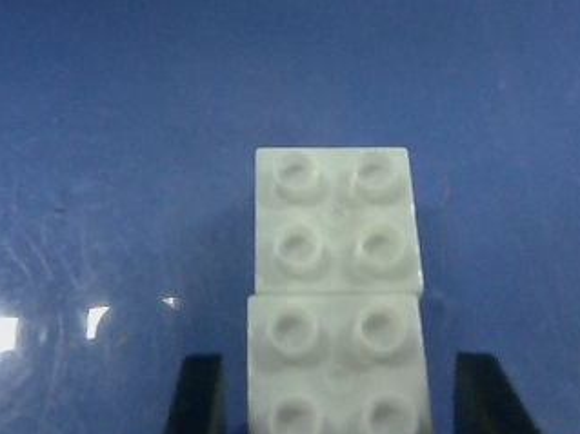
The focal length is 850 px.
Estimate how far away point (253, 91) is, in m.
0.209
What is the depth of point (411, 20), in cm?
22.4
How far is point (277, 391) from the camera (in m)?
0.149
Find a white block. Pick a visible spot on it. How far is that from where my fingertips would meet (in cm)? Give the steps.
Where the fingertips would meet: pixel (338, 404), depth ≈ 16.0 cm
White block: pixel (335, 207), depth ≈ 17.0 cm
Ahead = object depth - fingertip depth = 17.0 - 16.0 = 1.0 cm
Right of the fingertips ≈ 0.0 cm
Down from the fingertips ≈ -3.6 cm
Distance = √(ahead² + right² + down²) = √(1.0² + 0.0² + (-3.6)²) = 3.7 cm
